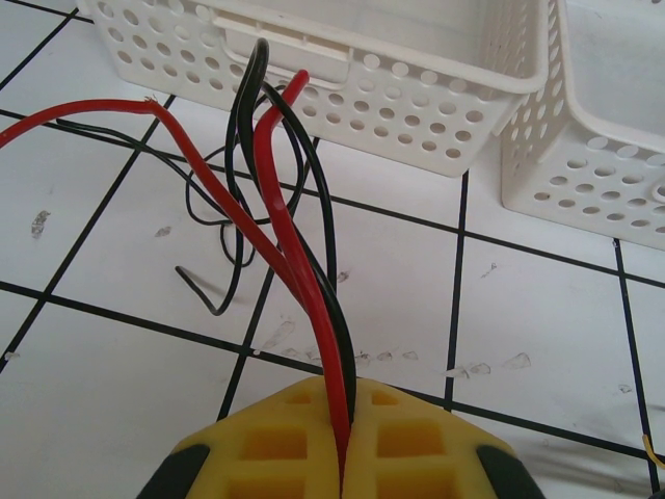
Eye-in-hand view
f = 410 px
Which is the far one, the point at (406, 250) or the point at (542, 456)? I think the point at (406, 250).
What's the depth to the point at (403, 378)? Roughly 0.198 m.
What's the z-distance of the point at (244, 451) from the camera? It's about 0.067 m away.
Along the viewing direction, how far away is the point at (194, 185)? That's 0.235 m.
Distance, the point at (194, 185) to the point at (406, 250)? Straight line: 0.127 m.
In this picture, how far from the camera is the point at (244, 269)? The point at (244, 269) sits about 0.215 m away.
I'm wondering how far the point at (244, 269) is from the point at (244, 451). 0.154 m
what is distance of the point at (208, 44) to the camera 0.220 m from the camera.
